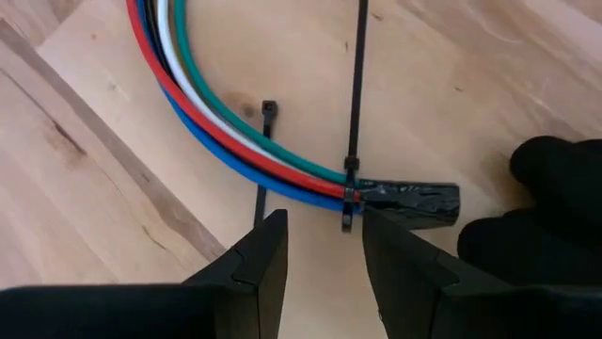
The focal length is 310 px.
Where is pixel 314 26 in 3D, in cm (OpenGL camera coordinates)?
(0.5, 6.8, -14.2)

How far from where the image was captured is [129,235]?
13.8cm

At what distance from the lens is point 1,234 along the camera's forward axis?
0.14 m

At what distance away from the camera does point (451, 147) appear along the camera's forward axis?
0.13m

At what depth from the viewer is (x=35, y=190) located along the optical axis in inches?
5.76

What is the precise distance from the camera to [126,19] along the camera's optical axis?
6.07 inches

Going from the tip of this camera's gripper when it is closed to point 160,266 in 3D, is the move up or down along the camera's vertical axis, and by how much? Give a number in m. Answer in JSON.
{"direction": "down", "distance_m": 0.023}

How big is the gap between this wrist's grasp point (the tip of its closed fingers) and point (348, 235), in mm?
21

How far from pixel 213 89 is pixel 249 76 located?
0.02 meters

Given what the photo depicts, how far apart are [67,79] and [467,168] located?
195mm

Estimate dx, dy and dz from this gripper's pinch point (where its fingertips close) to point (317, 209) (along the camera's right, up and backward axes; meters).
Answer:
(-0.004, 0.003, -0.021)

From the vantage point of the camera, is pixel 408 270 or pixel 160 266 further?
pixel 160 266

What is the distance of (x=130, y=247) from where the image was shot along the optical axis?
137mm

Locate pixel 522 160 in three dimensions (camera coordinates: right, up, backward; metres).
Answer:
(0.079, 0.004, -0.109)

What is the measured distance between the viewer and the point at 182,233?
13.5cm

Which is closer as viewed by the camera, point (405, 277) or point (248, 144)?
point (405, 277)

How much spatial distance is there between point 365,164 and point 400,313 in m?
0.07

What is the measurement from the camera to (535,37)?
0.428 ft

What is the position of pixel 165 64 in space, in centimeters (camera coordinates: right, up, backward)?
(-6.2, 4.8, -13.5)

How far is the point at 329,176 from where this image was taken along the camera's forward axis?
124mm

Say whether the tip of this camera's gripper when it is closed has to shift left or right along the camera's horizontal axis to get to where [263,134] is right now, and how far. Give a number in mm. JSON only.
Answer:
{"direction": "left", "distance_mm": 28}

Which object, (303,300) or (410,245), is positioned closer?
(410,245)

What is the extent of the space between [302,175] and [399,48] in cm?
7.3

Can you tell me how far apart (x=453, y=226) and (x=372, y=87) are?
6.8cm

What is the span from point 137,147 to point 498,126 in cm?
16.1
